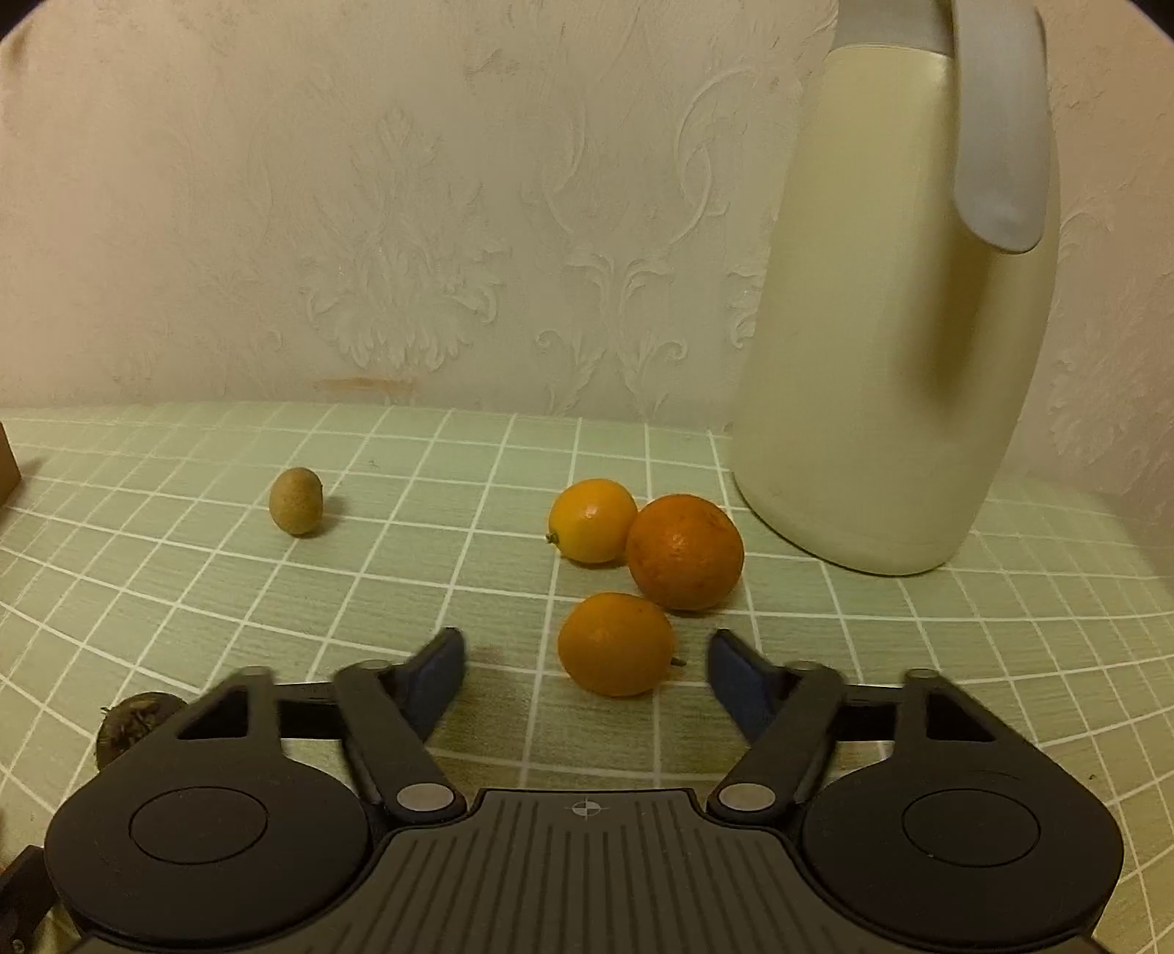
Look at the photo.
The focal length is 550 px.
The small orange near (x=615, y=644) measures 3.5 cm across.
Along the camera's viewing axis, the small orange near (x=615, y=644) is 15.4 cm out.
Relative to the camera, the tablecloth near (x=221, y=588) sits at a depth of 18.6 cm.
